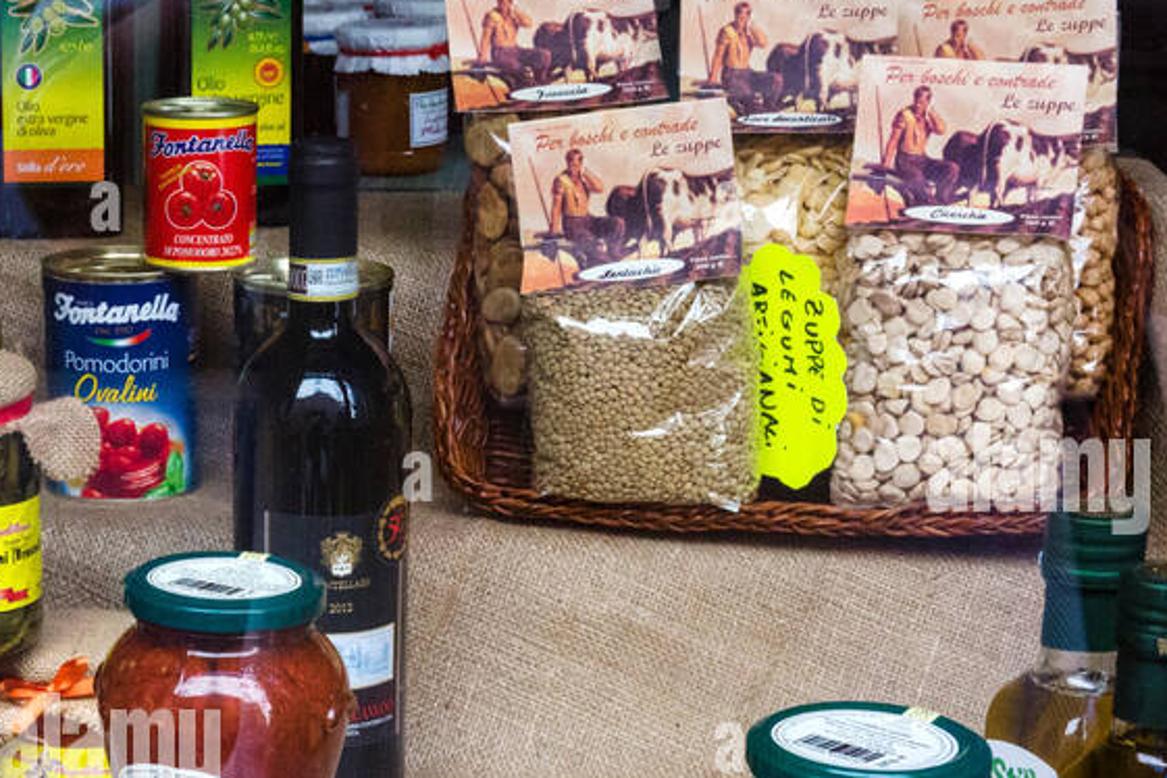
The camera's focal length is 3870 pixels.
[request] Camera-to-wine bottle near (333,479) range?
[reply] 156 cm
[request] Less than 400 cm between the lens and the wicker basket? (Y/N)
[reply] Y
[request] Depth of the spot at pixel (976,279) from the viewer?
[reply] 162 cm
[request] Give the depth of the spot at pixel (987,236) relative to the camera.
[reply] 162 cm
